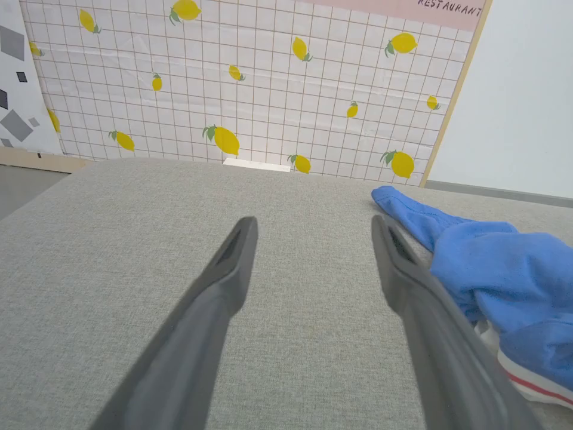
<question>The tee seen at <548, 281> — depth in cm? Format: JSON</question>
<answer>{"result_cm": 20.5}</answer>
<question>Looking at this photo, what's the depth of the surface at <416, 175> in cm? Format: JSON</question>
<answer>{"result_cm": 88.1}</answer>
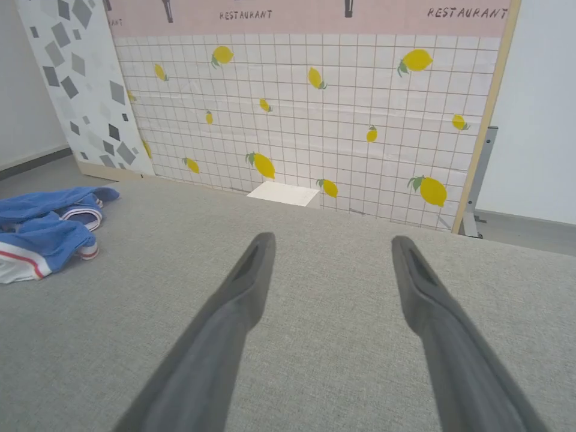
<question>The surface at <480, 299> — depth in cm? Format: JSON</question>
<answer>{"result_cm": 27.9}</answer>
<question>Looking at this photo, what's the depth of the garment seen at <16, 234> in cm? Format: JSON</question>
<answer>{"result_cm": 34.5}</answer>
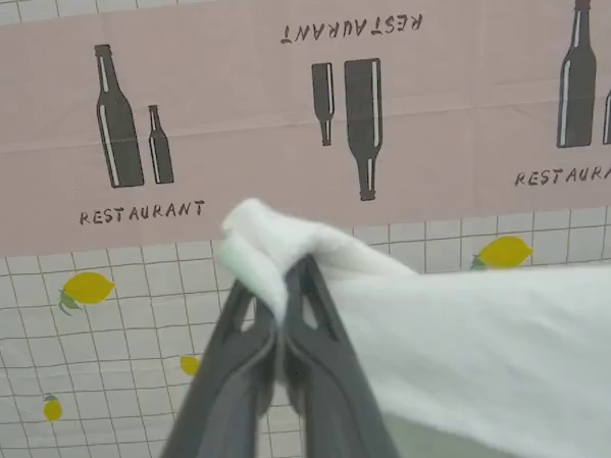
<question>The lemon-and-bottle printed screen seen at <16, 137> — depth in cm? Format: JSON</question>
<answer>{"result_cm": 56.4}</answer>
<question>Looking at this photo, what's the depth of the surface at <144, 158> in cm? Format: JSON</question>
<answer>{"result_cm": 58.5}</answer>
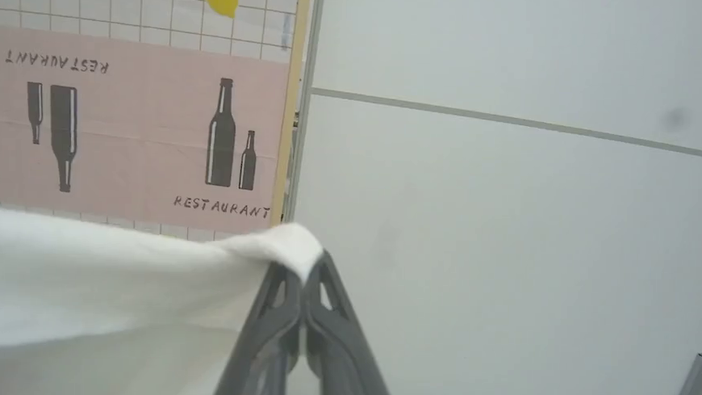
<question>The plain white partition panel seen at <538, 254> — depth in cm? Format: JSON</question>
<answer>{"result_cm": 82.6}</answer>
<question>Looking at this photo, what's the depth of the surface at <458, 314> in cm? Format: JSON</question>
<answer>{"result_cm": 81.3}</answer>
